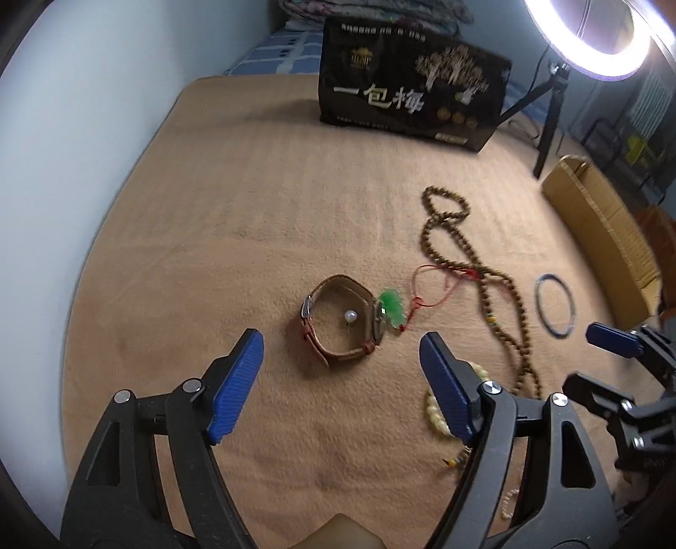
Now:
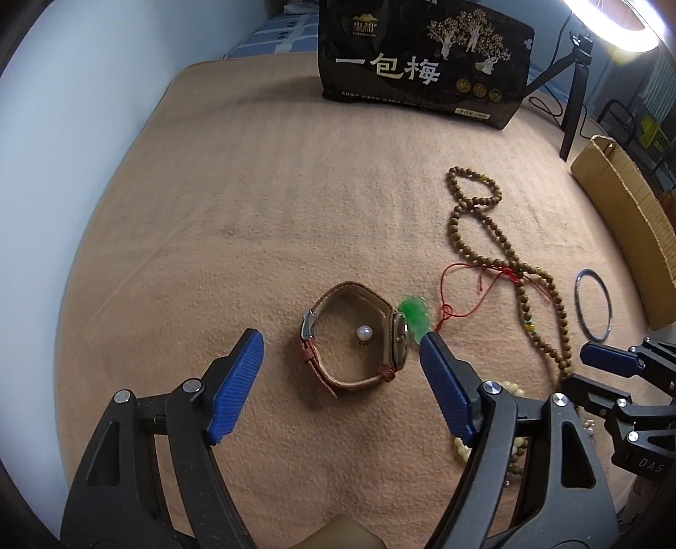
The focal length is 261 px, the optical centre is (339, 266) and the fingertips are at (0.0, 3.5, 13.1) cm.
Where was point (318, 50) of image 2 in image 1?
[319, 78]
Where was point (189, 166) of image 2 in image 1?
[203, 174]
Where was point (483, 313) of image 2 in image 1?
[449, 305]
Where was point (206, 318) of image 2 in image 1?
[220, 303]
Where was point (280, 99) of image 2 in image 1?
[283, 120]
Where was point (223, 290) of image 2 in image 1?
[236, 280]
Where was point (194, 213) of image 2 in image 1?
[209, 216]
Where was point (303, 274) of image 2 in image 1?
[302, 269]
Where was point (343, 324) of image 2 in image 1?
[333, 309]
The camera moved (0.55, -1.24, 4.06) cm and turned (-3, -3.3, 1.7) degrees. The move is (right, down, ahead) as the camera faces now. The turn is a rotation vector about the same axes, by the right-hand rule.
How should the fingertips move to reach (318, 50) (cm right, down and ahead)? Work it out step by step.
Match in image 1: (319, 78)
Lens distortion: large, but it mostly cancels out here
Corrected for the turn = (319, 78) rotated by (3, 3.3, -1.7) degrees = (328, 58)
Disparity in x = 328 − 318 = 10 px
Pixels from centre = 328 − 339 = -11 px
Depth = (focal length × move right − pixels from centre × move ahead) ÷ disparity = (261 × 0.55 − (-11) × 4.06) ÷ 10 = (143.55 − (-44.66)) ÷ 10 = 188.21 ÷ 10 = 18.8 cm
Right of the camera ≈ -2.1 cm
Down from the camera ≈ -21.1 cm
Offset = (right, down, depth) − fingertips = (-2.1, -21.1, 18.8) − (0.0, 3.5, 13.1) = (-2.1, -24.6, 5.7) cm
Between the fingers? no
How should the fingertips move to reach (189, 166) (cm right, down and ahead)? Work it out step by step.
Match in image 1: (203, 174)
Lens distortion: too large to triangulate
Depth by eye ≈ 20.5 cm
Right of the camera ≈ -14.2 cm
Down from the camera ≈ -9.6 cm
Offset = (right, down, depth) − fingertips = (-14.2, -9.6, 20.5) − (0.0, 3.5, 13.1) = (-14.2, -13.1, 7.4) cm
Between the fingers? no
